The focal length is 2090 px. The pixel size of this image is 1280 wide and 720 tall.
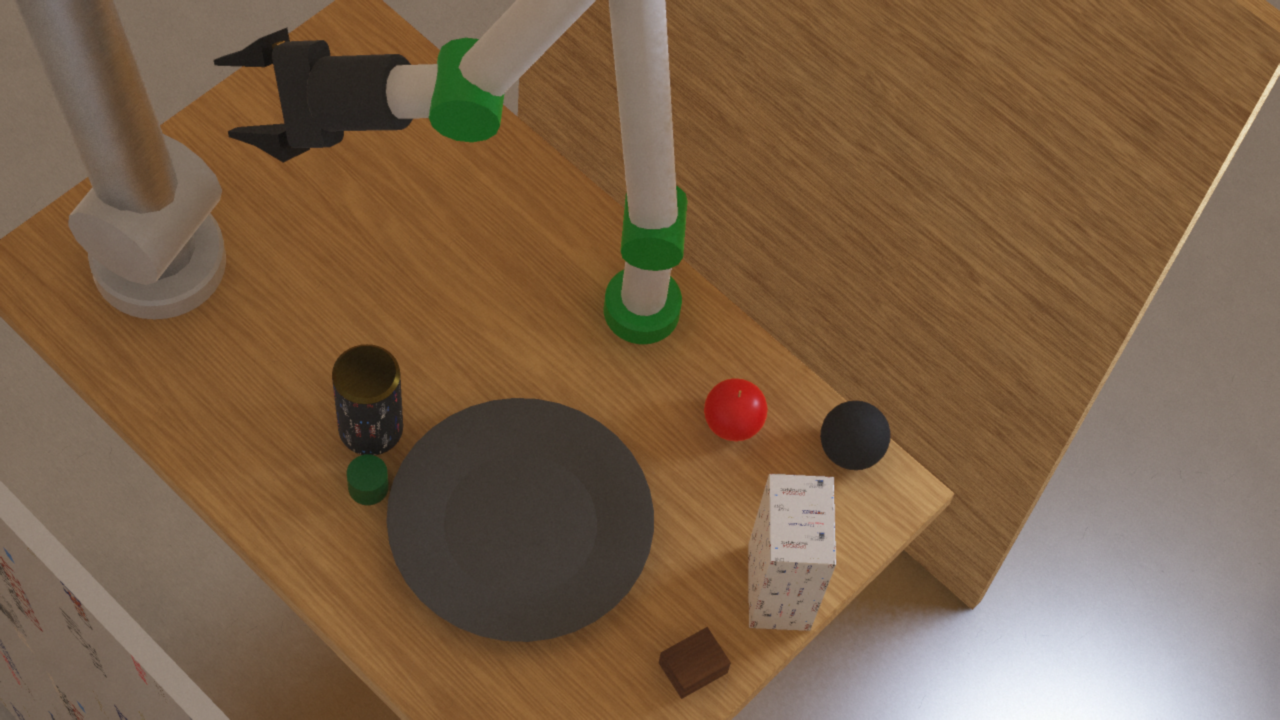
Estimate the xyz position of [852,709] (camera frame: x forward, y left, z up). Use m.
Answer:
(2.857, -0.290, -0.477)

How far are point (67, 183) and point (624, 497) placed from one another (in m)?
1.421

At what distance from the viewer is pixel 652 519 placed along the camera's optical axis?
2089mm

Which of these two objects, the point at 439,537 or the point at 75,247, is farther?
the point at 75,247

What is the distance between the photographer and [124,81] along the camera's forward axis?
1.917m

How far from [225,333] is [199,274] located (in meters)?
0.067

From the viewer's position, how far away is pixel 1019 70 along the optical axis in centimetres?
210.1

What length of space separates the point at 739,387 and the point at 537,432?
0.211 meters

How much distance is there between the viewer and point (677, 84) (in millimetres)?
2614

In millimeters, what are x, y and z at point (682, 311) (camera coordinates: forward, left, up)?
(2232, -45, 52)

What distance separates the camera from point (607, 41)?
2674 mm

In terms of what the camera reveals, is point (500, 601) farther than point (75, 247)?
No

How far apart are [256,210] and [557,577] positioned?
534 millimetres

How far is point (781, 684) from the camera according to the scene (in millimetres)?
2867

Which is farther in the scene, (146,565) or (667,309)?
(146,565)

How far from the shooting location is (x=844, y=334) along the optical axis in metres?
2.707

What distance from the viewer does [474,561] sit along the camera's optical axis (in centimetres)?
207.2

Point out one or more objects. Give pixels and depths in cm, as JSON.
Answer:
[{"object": "box", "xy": [791, 552], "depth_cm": 192.5}, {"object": "can", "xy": [368, 399], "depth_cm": 201.9}]
